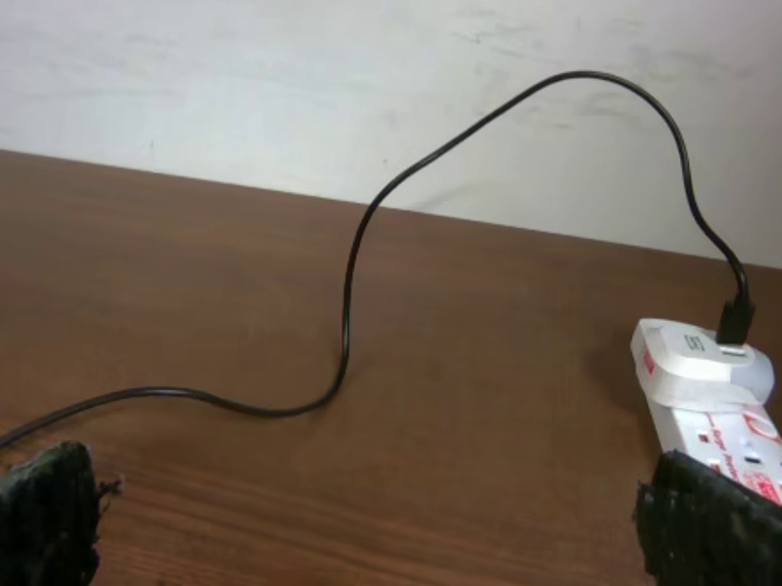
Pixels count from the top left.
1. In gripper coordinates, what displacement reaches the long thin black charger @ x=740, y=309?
Right 21.1 cm; down 9.2 cm; forward 22.3 cm
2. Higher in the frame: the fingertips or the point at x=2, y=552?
The fingertips
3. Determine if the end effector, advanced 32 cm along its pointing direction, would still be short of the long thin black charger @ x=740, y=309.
No
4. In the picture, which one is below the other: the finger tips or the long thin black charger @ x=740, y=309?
The finger tips
